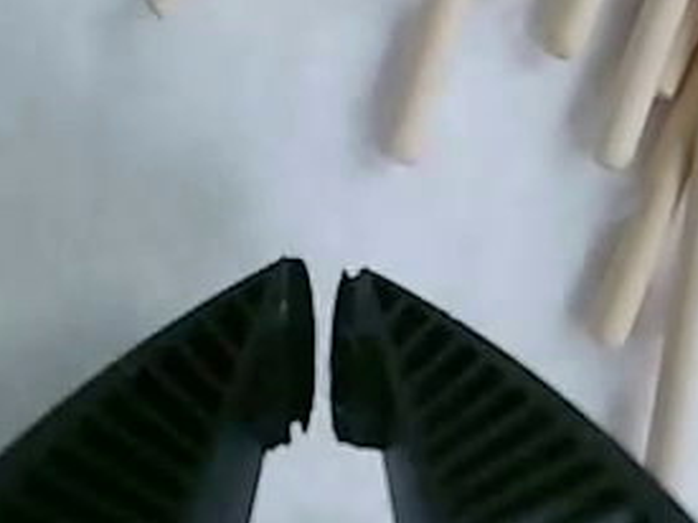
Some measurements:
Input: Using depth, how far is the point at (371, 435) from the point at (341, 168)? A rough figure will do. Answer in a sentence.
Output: Going straight from the point at (371, 435) to the point at (341, 168) covers 5 centimetres.
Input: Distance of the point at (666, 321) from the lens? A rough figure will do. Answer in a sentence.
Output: Seen from the camera, the point at (666, 321) lies at a depth of 17 centimetres.
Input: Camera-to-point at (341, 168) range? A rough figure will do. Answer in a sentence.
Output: Seen from the camera, the point at (341, 168) lies at a depth of 16 centimetres.
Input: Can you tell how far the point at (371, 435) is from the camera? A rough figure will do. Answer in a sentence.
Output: The estimated depth of the point at (371, 435) from the camera is 12 centimetres.
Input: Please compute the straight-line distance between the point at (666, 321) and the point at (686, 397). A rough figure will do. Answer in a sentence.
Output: The estimated distance from the point at (686, 397) to the point at (666, 321) is 1 centimetre.
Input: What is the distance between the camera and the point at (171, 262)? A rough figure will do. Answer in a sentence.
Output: From the lens, the point at (171, 262) is about 15 centimetres away.
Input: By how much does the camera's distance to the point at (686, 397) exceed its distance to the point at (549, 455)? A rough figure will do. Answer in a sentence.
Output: The depth of the point at (686, 397) minus the depth of the point at (549, 455) comes out to 7 centimetres.
